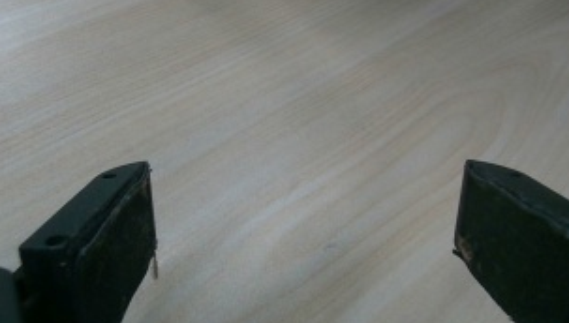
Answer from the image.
[request] Point (x=382, y=224) is how far from the camera?
[reply] 136 millimeters
[request] For point (x=183, y=263) and point (x=85, y=17), whose distance to the camera is larger?
[reply] point (x=85, y=17)
[request] So how far away from us is point (x=415, y=132) in this picture?
[reply] 161 millimeters
